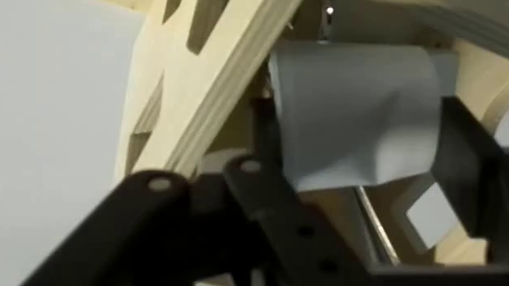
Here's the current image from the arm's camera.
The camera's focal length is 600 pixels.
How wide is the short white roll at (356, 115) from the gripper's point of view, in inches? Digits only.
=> 1.7
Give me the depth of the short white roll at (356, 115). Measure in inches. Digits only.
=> 6.2
